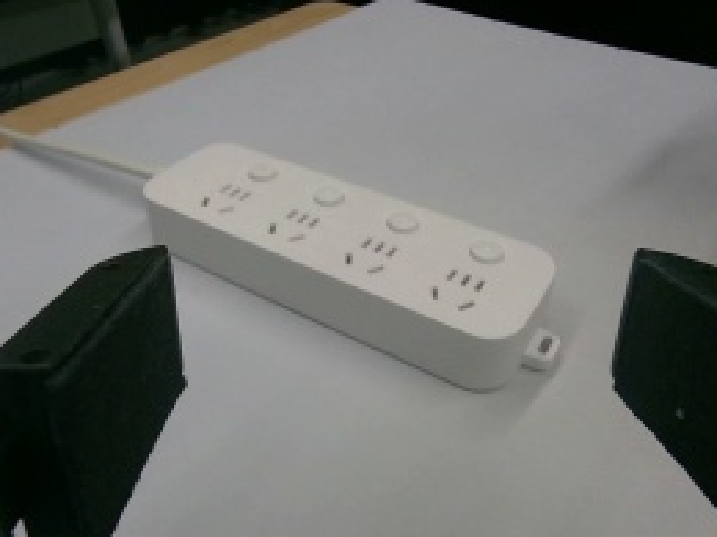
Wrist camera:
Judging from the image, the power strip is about 20.7 centimetres long.
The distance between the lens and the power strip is 24.9 centimetres.
